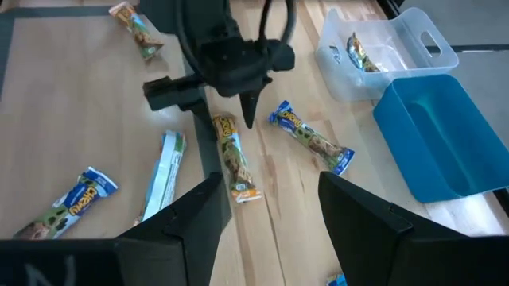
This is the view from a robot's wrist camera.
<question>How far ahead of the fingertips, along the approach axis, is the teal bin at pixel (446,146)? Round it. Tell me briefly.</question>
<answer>Roughly 30 cm ahead of the tips.</answer>
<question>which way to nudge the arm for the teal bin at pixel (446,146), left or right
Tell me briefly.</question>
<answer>I'm going with right.</answer>
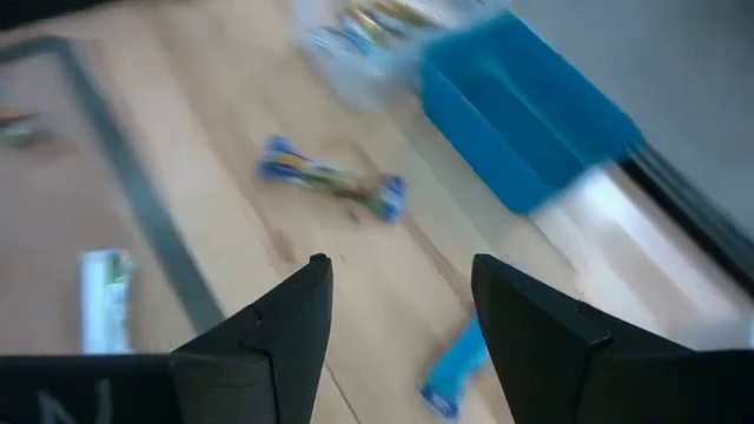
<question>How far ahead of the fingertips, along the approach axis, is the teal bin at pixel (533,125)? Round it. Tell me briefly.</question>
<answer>Roughly 33 cm ahead of the tips.</answer>
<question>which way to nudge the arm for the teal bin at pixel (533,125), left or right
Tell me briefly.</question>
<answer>I'm going with right.</answer>
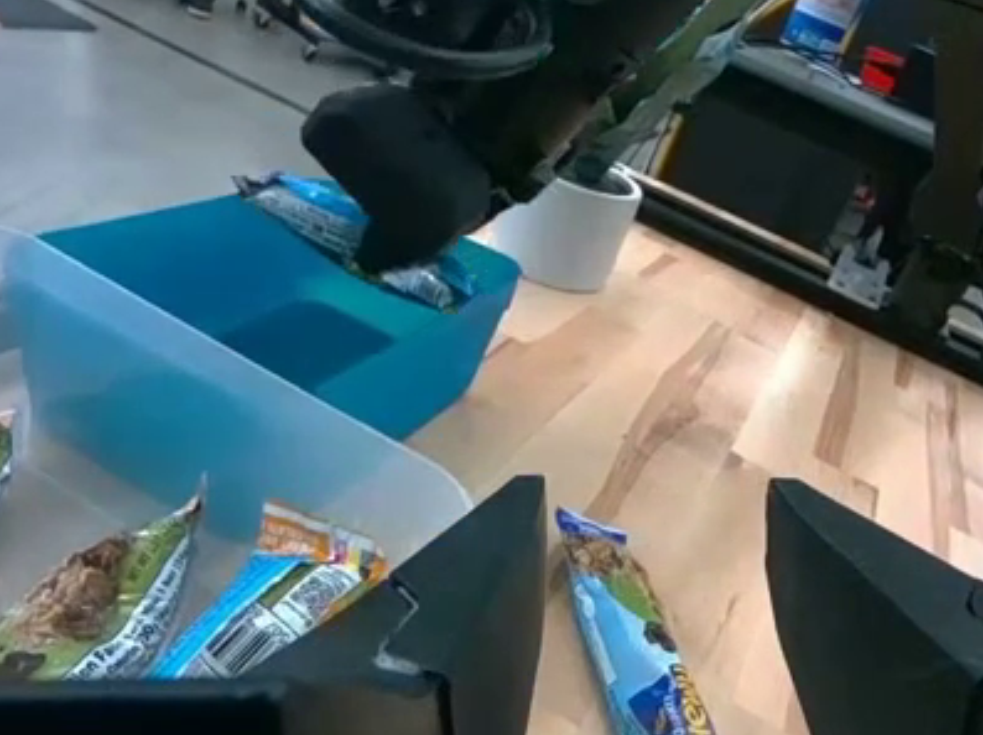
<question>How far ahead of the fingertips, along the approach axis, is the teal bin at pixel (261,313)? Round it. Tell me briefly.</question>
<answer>Roughly 30 cm ahead of the tips.</answer>
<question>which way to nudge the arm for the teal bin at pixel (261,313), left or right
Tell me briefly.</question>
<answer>I'm going with left.</answer>
